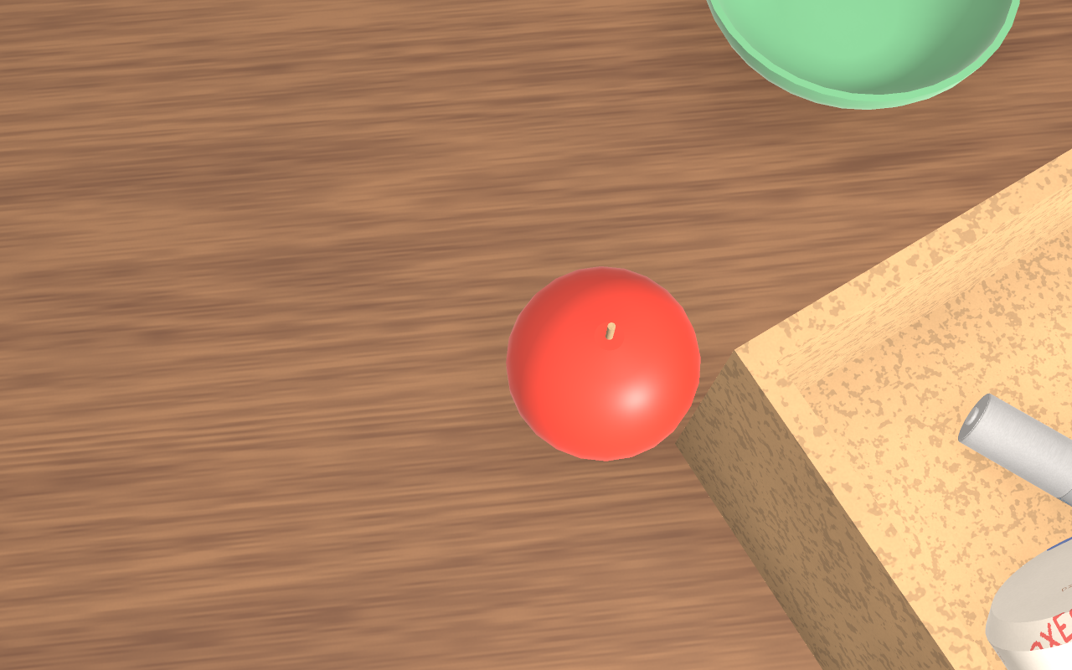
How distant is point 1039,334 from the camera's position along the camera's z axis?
1.348 ft

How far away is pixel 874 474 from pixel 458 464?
0.15 metres

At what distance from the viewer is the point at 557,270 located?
16.56 inches

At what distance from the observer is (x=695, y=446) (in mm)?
374

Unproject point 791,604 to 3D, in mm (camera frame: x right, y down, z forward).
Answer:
(89, 93, 367)

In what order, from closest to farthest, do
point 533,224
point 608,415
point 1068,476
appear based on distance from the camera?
point 608,415 → point 1068,476 → point 533,224

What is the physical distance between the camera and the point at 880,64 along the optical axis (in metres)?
0.45

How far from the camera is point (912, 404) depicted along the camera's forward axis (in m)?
0.40

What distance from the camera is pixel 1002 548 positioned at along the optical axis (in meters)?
0.39

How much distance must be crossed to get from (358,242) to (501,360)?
76 millimetres

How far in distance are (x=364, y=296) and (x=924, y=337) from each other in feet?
0.72

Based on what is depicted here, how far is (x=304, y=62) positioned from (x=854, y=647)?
315mm

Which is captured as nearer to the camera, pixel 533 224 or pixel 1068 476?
pixel 1068 476

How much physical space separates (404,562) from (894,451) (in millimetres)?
187

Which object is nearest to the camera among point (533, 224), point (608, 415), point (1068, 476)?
point (608, 415)

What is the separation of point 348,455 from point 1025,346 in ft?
0.86

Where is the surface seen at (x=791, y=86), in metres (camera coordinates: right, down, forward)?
(0.100, -0.097, 0.411)

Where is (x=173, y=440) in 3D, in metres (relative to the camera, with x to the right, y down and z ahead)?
(-0.137, 0.040, 0.398)

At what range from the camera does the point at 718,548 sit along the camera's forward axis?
0.39 metres

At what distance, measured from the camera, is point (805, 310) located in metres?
0.29

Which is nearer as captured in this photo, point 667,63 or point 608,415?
point 608,415

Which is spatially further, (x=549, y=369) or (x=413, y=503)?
(x=413, y=503)

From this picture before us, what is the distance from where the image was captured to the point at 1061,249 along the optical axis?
0.42m
